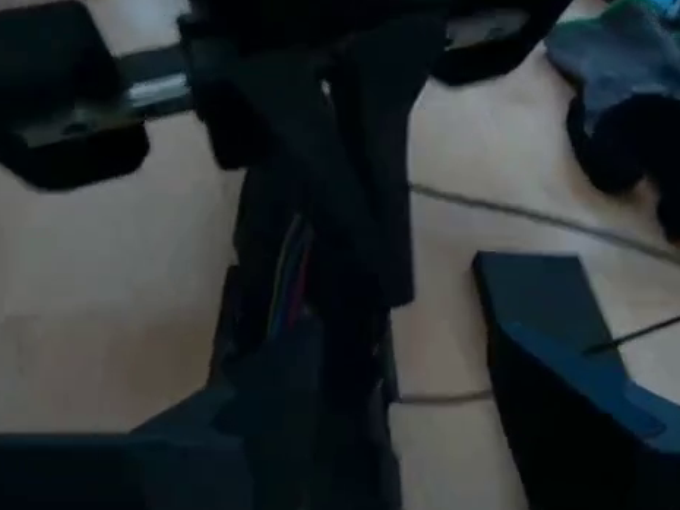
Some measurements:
Input: In the actual world, the point at x=75, y=32 is how far from the point at x=12, y=475?
Output: About 0.121 meters.
Input: Let me check the distance from the point at x=256, y=370 to the point at x=626, y=398.
Output: About 0.056 meters.
Input: How far does the point at x=391, y=221 lie from the point of view of this shot?
Output: About 0.150 meters.
Input: Give the depth of the point at x=256, y=370 relative to the camera.
Output: About 0.079 meters.
Input: depth of the point at x=12, y=475
Output: About 0.038 meters.
Input: What's the camera depth reading for the point at x=626, y=398?
Output: About 0.067 meters.
